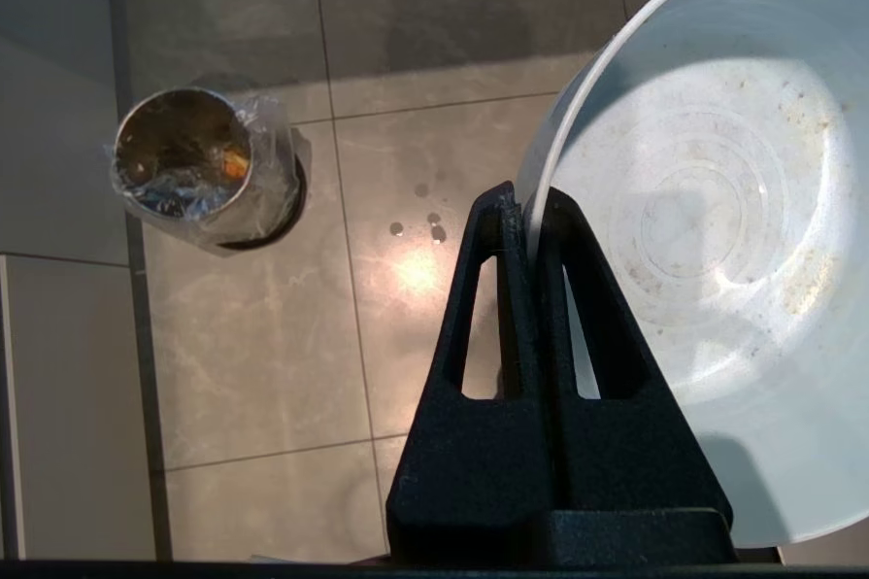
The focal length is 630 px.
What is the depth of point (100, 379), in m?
0.91
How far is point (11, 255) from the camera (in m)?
0.75
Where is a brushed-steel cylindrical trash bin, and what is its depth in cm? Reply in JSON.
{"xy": [208, 174], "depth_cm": 99.6}
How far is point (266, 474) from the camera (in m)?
1.12
